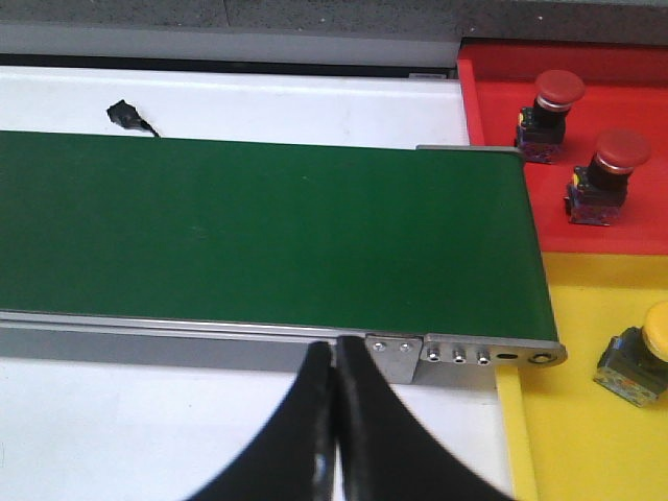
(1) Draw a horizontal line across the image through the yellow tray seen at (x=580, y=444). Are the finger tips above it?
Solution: Yes.
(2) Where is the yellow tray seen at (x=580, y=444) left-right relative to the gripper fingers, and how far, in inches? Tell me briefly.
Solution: 6.0 in to the right, approximately.
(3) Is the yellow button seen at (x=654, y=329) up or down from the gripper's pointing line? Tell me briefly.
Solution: Shift down.
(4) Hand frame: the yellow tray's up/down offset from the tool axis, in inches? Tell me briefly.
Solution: That's 6.4 in down, gripper frame.
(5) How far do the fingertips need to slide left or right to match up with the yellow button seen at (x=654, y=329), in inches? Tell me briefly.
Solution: 6.9 in to the right, more or less.
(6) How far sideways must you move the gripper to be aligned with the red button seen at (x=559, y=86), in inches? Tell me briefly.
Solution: 6.9 in to the right, approximately.
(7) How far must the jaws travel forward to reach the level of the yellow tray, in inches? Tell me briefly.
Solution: About 6.3 in, forward only.
